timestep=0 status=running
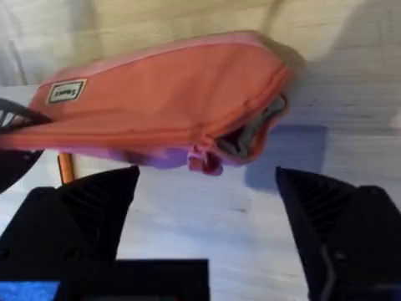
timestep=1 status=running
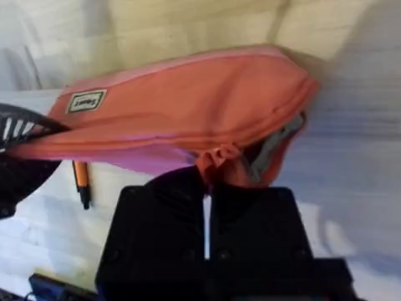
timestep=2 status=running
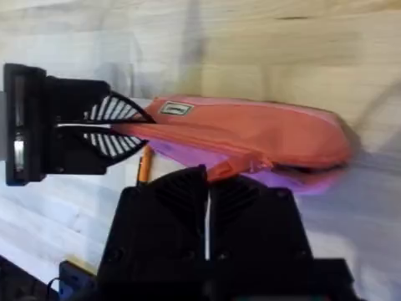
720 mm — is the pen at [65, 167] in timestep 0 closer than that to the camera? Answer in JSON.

{"result": true}

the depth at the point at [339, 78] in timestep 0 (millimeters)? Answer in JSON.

{"result_mm": 208}

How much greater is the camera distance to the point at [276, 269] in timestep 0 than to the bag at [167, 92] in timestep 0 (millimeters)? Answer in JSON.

{"result_mm": 92}

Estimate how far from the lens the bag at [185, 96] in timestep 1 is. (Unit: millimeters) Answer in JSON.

{"result_mm": 201}

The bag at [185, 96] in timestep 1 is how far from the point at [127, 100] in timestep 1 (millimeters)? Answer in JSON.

{"result_mm": 47}

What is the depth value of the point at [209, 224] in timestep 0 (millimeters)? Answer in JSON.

{"result_mm": 299}

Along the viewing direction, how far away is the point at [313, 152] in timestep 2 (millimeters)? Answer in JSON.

{"result_mm": 226}

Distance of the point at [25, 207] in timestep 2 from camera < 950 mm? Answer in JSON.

{"result": true}

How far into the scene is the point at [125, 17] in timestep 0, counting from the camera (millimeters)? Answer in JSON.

{"result_mm": 255}

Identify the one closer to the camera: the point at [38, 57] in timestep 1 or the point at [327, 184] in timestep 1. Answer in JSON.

{"result": "point at [327, 184] in timestep 1"}

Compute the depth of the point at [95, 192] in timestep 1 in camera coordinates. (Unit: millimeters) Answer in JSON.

{"result_mm": 357}

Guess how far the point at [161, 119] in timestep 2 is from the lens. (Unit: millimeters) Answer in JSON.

{"result_mm": 319}

